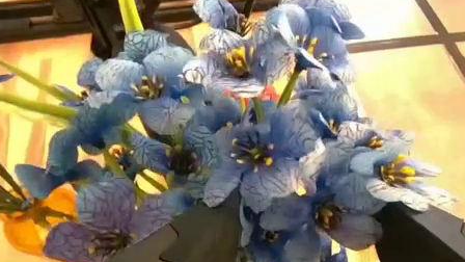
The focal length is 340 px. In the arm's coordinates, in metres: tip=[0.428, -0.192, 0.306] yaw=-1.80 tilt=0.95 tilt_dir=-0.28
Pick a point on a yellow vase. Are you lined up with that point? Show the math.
Yellow vase: at (27, 225)
Going straight down, the gripper lands at: (312, 198)
Gap right in the picture ≈ -0.218 m
Gap up in the picture ≈ 0.055 m (as if seen from straight overhead; perspective puts the point's pixel below the landing spot)
Picture right, in the arm's axes = (cos(yaw), sin(yaw)) = (cos(-1.80), sin(-1.80)) = (-0.227, -0.974)
Picture up, in the arm's axes = (-sin(yaw), cos(yaw)) = (0.974, -0.227)
Move = gap right × picture right + gap up × picture up = -0.218 × (-0.227, -0.974) + 0.055 × (0.974, -0.227) = (0.103, 0.200) m
Target = tip + move = (0.428, -0.192) + (0.103, 0.200) = (0.531, 0.008) m
Distance to move = √(0.103² + 0.200²) = 0.225 m
Lined up (within 0.02 m)? 0.225 ≥ 0.02, so no
